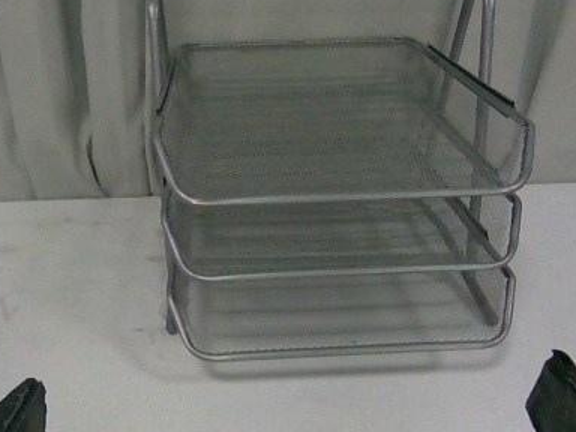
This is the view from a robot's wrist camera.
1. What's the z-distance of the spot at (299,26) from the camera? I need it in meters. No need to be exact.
About 0.67 meters from the camera.
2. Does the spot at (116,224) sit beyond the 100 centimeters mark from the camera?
no
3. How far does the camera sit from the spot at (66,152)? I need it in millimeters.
That's 667 millimeters.
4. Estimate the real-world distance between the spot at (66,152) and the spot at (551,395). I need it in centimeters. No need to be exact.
Just about 65 centimeters.
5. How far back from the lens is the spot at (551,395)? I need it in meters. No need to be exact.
Depth: 0.10 meters.
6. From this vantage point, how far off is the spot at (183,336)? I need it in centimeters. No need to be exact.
Close to 48 centimeters.
